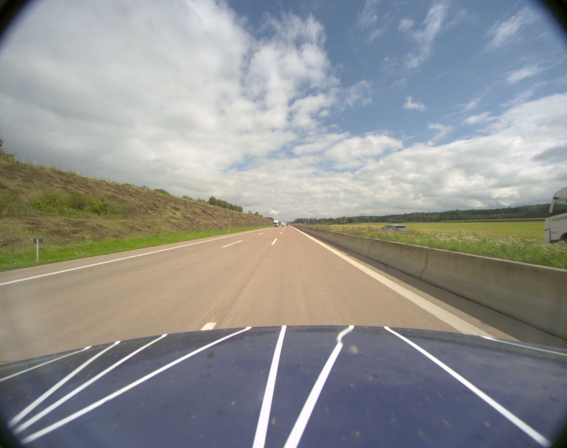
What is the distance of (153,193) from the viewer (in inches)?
1646

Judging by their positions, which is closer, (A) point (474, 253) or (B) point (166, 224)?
(A) point (474, 253)

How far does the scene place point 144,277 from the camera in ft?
22.6

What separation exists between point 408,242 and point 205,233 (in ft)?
114

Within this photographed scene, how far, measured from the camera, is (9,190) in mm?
15890

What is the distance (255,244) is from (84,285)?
11.4 metres

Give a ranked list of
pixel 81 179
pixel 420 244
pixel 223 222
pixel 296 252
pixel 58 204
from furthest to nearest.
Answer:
1. pixel 223 222
2. pixel 81 179
3. pixel 58 204
4. pixel 296 252
5. pixel 420 244

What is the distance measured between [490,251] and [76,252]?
70.2 ft

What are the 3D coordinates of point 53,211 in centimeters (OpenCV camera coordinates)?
(-1927, -124, 1660)

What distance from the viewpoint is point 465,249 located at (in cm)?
507

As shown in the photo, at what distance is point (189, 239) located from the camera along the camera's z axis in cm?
2389

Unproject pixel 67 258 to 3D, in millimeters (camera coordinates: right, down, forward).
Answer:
(-13586, 2003, 12462)

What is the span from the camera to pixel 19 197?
49.8 feet

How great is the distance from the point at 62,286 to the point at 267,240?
1497 centimetres

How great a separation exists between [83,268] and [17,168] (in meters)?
21.9

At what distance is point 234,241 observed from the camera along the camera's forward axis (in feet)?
65.9

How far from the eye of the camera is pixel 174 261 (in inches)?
387

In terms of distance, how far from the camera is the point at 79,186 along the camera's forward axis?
2416cm

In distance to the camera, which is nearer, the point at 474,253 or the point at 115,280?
the point at 474,253

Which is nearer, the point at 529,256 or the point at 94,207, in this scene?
the point at 529,256

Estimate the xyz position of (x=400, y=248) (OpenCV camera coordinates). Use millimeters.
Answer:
(3659, 711, 6297)

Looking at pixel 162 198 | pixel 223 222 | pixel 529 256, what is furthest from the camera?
pixel 223 222

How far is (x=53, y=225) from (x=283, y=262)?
19.3m
